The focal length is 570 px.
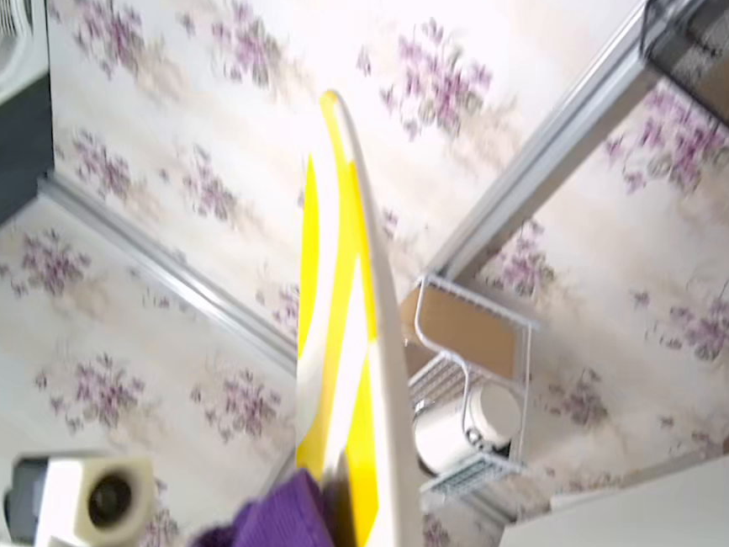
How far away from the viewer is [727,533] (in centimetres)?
53.1

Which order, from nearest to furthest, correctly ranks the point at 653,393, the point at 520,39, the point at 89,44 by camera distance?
the point at 520,39 → the point at 653,393 → the point at 89,44

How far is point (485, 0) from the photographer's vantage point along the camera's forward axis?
20.42 inches

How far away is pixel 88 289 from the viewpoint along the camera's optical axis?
926mm

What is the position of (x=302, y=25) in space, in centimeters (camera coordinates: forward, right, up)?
(61.9, -5.9, 23.0)

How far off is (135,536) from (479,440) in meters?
0.42

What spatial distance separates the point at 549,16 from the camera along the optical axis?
500 mm

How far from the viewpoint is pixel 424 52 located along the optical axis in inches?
22.55

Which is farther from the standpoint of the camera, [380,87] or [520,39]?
[380,87]

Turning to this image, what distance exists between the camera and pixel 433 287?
66.2 centimetres

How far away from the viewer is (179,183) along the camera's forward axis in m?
0.86

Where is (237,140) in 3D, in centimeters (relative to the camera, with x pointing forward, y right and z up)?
(75.6, -15.6, 15.0)

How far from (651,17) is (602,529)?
59.1 centimetres

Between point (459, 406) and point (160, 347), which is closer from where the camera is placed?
point (459, 406)

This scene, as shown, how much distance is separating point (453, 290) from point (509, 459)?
0.628 ft

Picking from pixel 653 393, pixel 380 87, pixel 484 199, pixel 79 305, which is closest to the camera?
pixel 484 199

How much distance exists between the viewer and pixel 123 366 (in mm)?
889

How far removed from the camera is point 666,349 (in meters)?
0.63

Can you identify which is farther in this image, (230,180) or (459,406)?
(230,180)

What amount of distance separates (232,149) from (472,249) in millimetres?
348

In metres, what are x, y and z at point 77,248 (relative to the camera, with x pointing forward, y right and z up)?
(0.953, -0.452, 0.029)

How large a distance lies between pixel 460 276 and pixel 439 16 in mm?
280

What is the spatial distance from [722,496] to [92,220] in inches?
37.91
